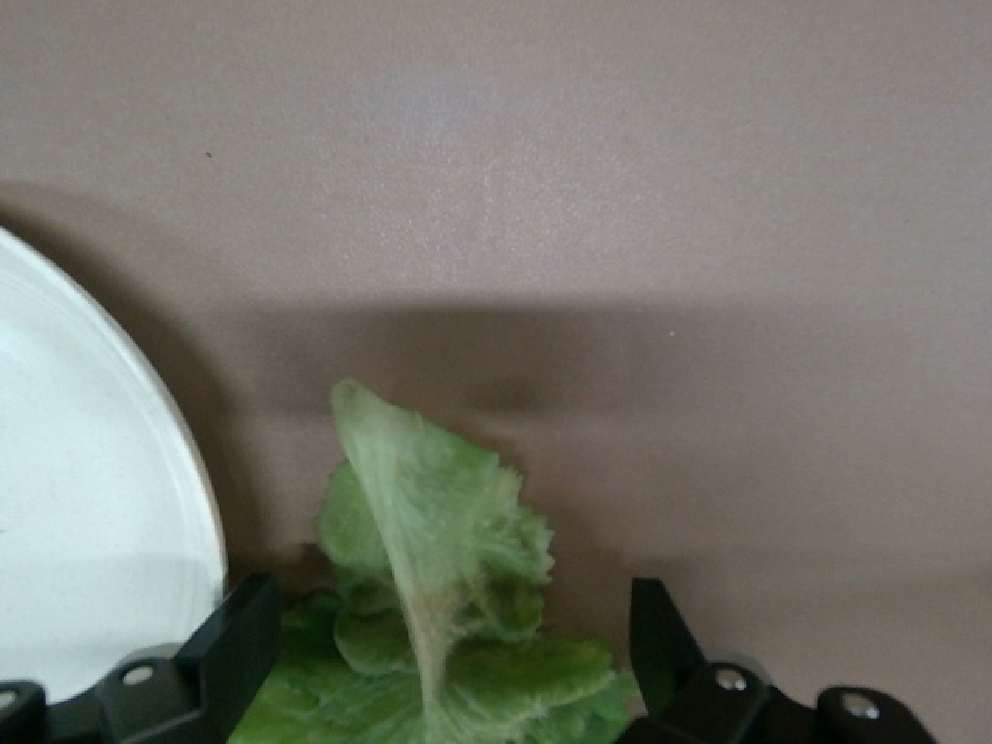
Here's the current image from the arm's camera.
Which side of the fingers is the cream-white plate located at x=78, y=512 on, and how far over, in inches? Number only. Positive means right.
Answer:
-4.1
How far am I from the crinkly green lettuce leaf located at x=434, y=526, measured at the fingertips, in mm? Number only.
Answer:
29
